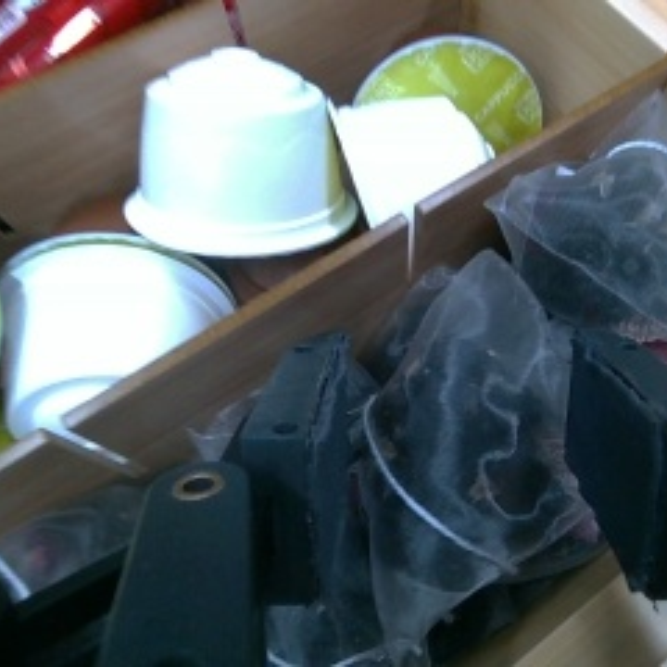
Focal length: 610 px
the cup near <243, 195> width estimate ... 4.0 centimeters.
